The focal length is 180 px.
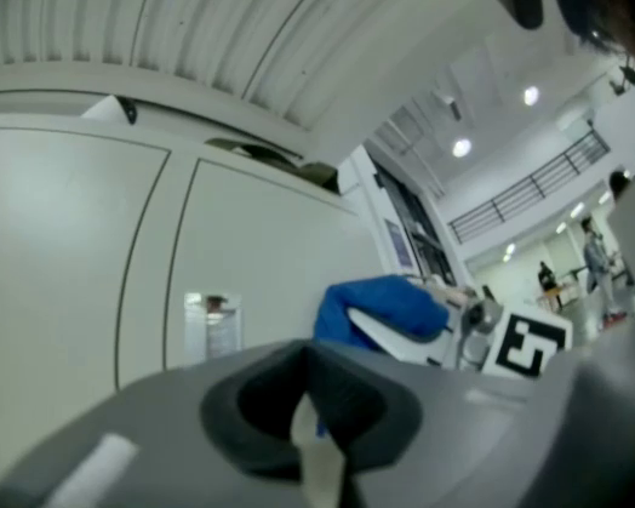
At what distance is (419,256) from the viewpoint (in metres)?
2.847

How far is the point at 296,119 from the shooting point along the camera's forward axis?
108.3 cm

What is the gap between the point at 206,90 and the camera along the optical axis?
717 mm

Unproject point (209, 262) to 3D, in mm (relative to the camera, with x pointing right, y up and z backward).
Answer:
(-88, -7, -135)

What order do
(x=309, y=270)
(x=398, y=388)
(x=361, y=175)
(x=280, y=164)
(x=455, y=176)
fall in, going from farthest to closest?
(x=455, y=176), (x=361, y=175), (x=280, y=164), (x=309, y=270), (x=398, y=388)

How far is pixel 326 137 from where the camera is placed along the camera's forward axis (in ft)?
3.395

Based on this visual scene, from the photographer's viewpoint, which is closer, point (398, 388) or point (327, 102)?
point (398, 388)

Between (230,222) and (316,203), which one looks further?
(316,203)

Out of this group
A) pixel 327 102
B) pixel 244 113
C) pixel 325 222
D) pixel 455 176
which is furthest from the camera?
pixel 455 176

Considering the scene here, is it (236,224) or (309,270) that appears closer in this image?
(236,224)

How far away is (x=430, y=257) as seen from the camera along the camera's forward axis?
3.349m

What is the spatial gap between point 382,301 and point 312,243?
105 mm

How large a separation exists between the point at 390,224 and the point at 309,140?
3.393 feet

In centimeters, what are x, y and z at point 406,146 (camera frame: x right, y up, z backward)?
(214.6, 252.8, -376.2)

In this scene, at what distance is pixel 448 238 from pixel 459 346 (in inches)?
205.21

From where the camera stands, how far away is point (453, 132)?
11.775 feet

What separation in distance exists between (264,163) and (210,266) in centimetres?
20.7

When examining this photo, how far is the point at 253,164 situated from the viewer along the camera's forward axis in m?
0.212

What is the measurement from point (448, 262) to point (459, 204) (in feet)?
6.878

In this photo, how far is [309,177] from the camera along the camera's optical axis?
0.270m

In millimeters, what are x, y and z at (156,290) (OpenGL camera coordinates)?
(-113, -27, -101)

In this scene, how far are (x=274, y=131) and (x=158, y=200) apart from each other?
1.121m

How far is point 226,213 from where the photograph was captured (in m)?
0.162
